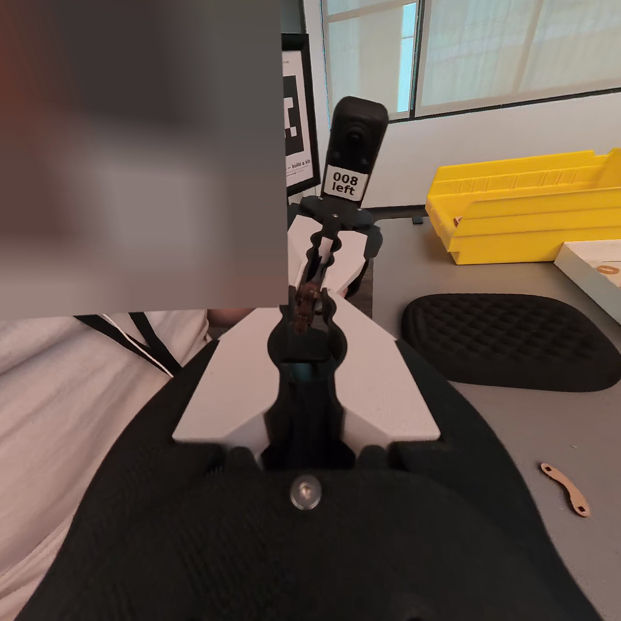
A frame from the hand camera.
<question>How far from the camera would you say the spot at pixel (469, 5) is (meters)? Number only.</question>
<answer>1.808</answer>
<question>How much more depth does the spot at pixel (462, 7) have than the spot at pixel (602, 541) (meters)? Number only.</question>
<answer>1.669</answer>
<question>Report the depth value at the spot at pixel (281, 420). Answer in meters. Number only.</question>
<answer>0.075</answer>
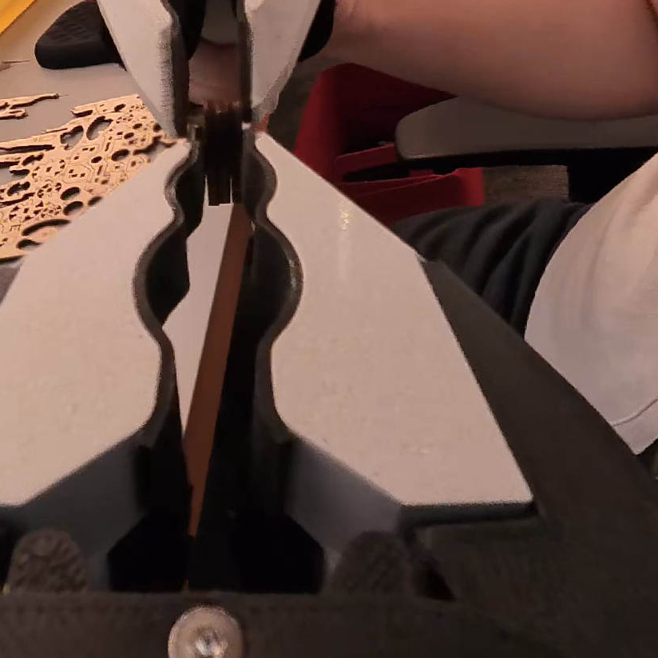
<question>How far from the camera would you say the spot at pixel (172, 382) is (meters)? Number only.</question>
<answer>0.078</answer>
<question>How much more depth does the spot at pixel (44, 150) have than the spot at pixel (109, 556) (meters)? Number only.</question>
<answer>0.173</answer>
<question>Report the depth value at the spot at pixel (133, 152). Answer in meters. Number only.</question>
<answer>0.384</answer>
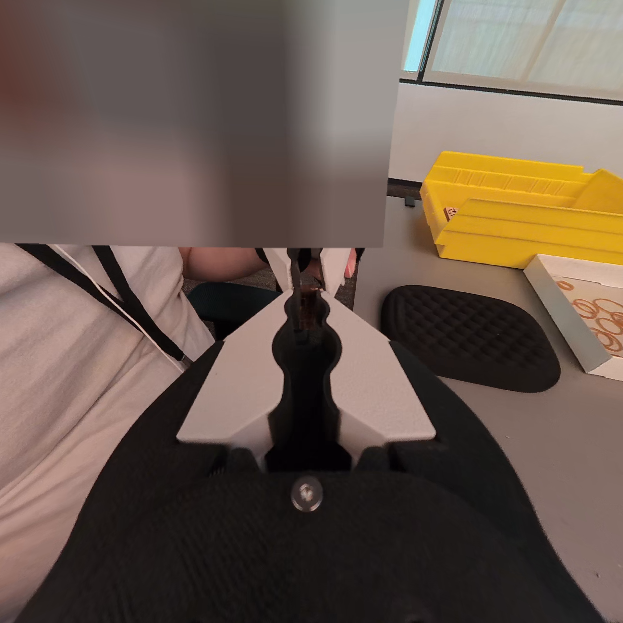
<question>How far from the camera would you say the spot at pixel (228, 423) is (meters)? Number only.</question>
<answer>0.067</answer>
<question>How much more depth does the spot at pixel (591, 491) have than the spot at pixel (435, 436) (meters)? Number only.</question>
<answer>0.142</answer>
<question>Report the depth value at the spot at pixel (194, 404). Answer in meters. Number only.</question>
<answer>0.072</answer>
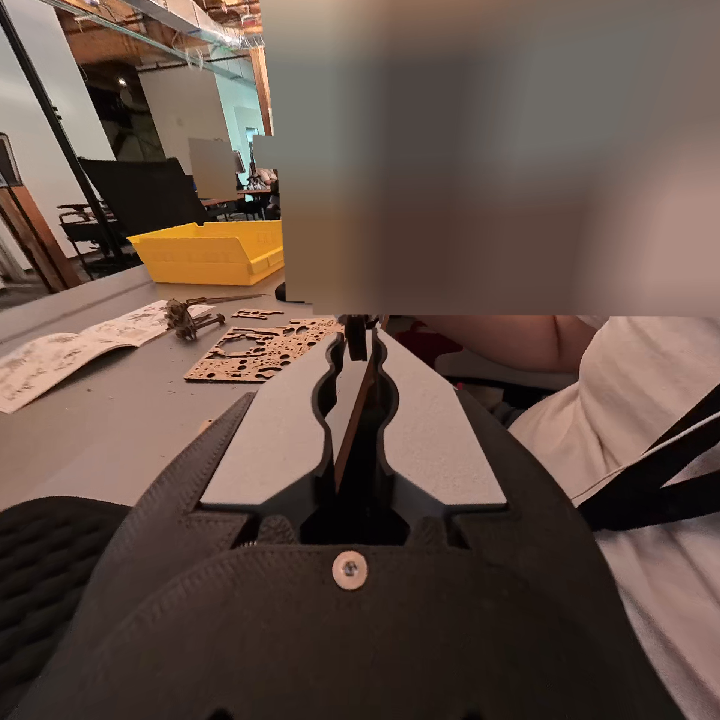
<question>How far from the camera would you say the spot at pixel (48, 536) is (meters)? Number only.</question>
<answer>0.186</answer>
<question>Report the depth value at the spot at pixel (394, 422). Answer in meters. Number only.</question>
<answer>0.084</answer>
